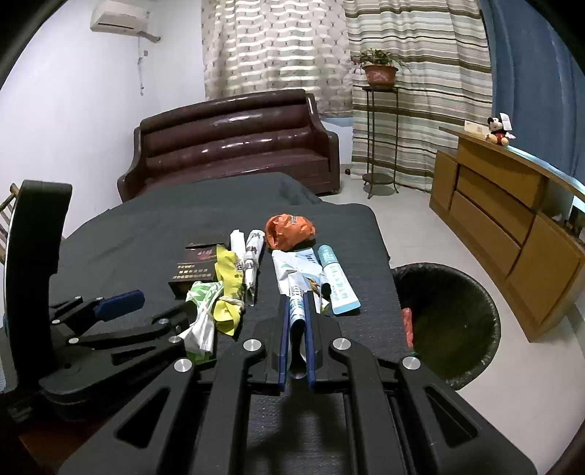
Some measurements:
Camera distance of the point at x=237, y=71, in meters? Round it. From the lens, the point at x=237, y=71 is about 1.78 m away.
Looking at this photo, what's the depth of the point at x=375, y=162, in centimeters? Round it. Looking through the camera, the point at x=375, y=162 is about 198 cm away.
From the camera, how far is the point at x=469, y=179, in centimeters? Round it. The camera is separated from the point at x=469, y=179 by 101 cm.
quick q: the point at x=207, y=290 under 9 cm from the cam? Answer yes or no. No.
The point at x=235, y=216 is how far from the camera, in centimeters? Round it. The depth of the point at x=235, y=216 is 36 cm.
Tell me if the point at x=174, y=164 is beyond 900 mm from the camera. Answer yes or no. Yes.
